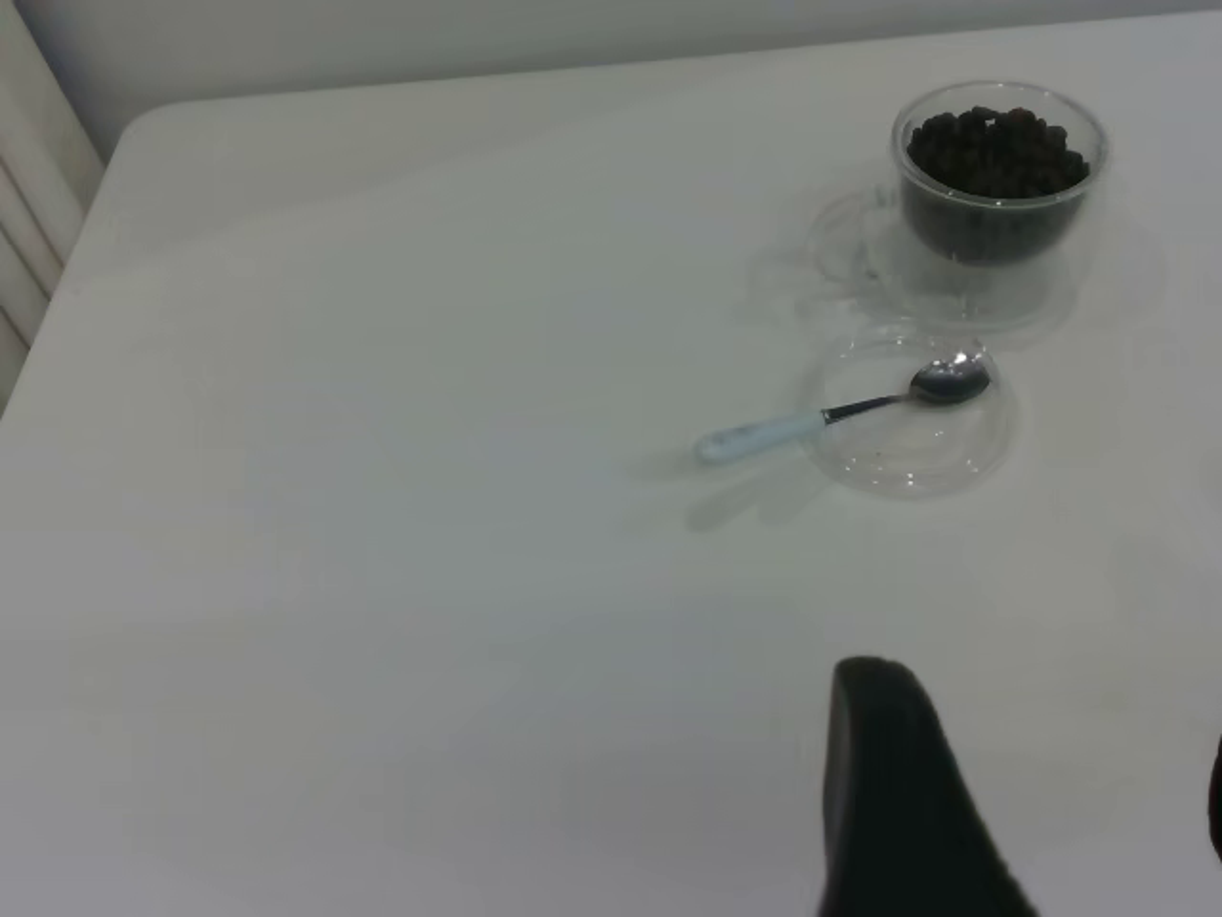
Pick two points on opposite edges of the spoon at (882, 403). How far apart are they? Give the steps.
Real size ≈ 13.0 cm
Edges: (704, 462), (987, 369)
Size in the image = √((987 − 704)² + (462 − 369)²) = 298 px
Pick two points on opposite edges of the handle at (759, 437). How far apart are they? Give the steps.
Real size ≈ 5.7 cm
Edges: (695, 454), (825, 421)
Size in the image = √((825 − 695)² + (454 − 421)²) = 134 px
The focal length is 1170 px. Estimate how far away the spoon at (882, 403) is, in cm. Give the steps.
Distance from the camera = focal length × real size ÷ size in the image = 1170 × 13.0 ÷ 298 = 51.0 cm
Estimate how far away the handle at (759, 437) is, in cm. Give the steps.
Distance from the camera = focal length × real size ÷ size in the image = 1170 × 5.7 ÷ 134 = 49.8 cm
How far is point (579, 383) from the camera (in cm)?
52.1
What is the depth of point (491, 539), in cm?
47.0
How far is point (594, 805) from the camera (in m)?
0.396
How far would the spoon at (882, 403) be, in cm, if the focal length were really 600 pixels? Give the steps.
Distance from the camera = focal length × real size ÷ size in the image = 600 × 13.0 ÷ 298 = 26.2 cm
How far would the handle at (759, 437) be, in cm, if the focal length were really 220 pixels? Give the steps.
Distance from the camera = focal length × real size ÷ size in the image = 220 × 5.7 ÷ 134 = 9.4 cm
